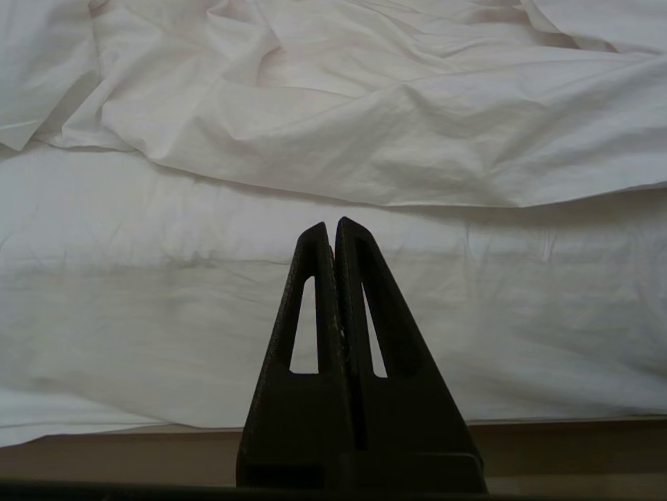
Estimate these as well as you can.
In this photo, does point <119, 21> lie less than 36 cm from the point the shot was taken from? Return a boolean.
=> false
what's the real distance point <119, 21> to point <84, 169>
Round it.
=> 17 cm
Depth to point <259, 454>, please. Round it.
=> 7 cm
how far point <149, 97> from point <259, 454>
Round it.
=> 43 cm
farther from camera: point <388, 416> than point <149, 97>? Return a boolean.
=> false
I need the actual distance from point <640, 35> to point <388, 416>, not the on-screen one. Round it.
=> 56 cm
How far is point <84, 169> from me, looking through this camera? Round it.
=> 43 cm
